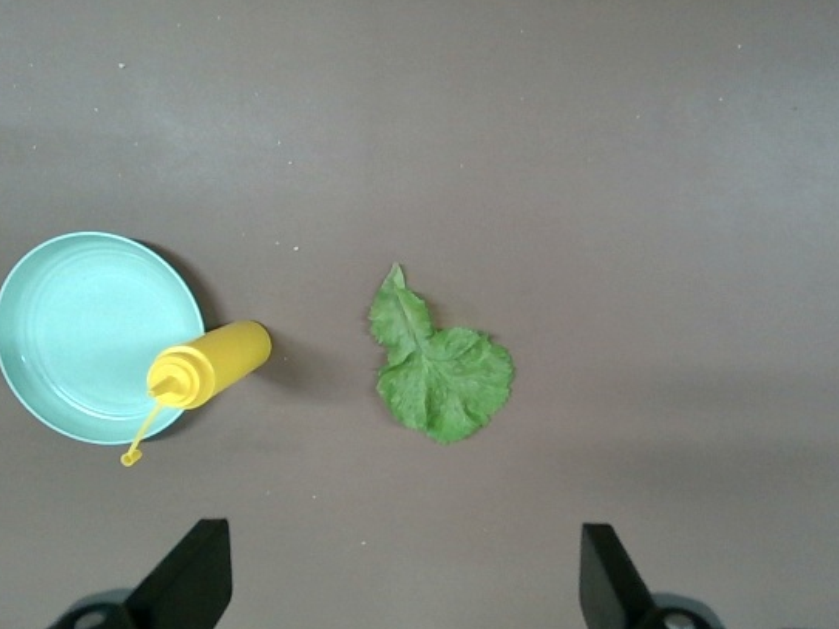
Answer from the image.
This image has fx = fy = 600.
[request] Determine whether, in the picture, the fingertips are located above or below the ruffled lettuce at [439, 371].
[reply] Below.
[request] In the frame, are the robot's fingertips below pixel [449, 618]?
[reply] No.
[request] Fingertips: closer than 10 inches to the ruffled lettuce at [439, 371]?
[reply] No.
